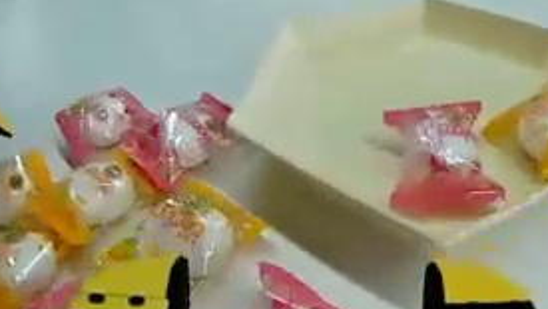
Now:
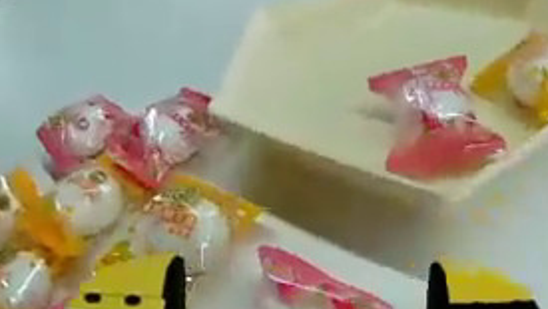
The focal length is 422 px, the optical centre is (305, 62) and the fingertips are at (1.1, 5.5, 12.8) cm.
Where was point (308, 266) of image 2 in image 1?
[303, 286]
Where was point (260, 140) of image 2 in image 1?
[272, 159]
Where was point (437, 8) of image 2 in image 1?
[462, 47]
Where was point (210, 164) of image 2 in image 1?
[221, 172]
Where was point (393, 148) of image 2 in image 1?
[400, 183]
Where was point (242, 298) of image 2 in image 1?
[237, 307]
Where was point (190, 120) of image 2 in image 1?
[207, 127]
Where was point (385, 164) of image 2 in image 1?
[389, 199]
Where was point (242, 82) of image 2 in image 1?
[263, 100]
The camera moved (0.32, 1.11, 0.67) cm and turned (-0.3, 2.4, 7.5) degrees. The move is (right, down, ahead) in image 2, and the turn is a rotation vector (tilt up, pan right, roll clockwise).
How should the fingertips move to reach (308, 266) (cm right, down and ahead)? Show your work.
Match in image 1: (303, 286)
Lens distortion: too large to triangulate
Depth ≈ 12.8 cm
Right of the camera ≈ 0.1 cm
Down from the camera ≈ 6.8 cm
Offset = (right, down, depth) - fingertips = (0.1, 6.8, 12.8) - (1.1, 5.5, 12.8) = (-1.0, 1.3, 0.0) cm
If I closed now, would that point be between the fingertips? maybe
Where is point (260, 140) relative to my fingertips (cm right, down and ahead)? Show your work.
Match in image 1: (272, 159)
Lens distortion: small
Corrected for the turn = (272, 159) rotated by (0.3, -2.4, -7.5) degrees = (267, 162)
Shift in y = 162 - 140 = 22 px
Pixels from centre = 162 - 62 = 100 px
Depth = (focal length * move down - pixels from centre * move ahead) / shift = (422 * 1.11 - 100 * 0.67) / 22 = (468.42 - 67) / 22 = 401.42 / 22 = 18.2 cm
Right of the camera = (x - centre x) * depth / focal length = (260 - 305) * 18.2 / 422 = -1.9 cm
Down from the camera = (y - centre y) * depth / focal length = (140 - 62) * 18.2 / 422 = 3.4 cm
Offset = (right, down, depth) - fingertips = (-1.9, 3.4, 18.2) - (1.1, 5.5, 12.8) = (-3.0, -2.1, 5.4) cm
If I closed now, would that point be between the fingertips? no
